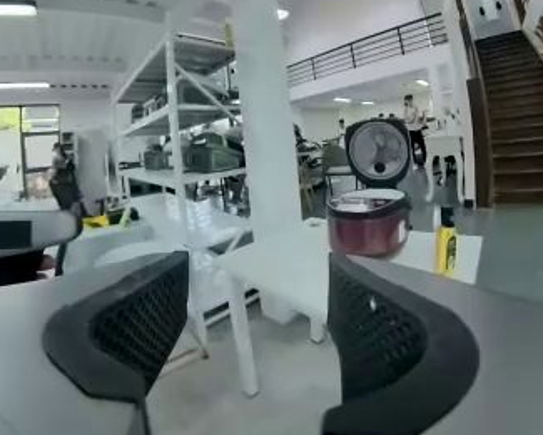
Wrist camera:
ok so the surface at (433,59) and the surface at (276,322), which one is further away from the camera in this shot -> the surface at (433,59)
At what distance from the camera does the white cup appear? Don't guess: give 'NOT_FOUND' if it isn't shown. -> NOT_FOUND
Which one is farther, camera-wise: the surface at (356,52) or the surface at (318,305)? -> the surface at (356,52)
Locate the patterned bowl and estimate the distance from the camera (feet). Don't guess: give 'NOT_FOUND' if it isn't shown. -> NOT_FOUND
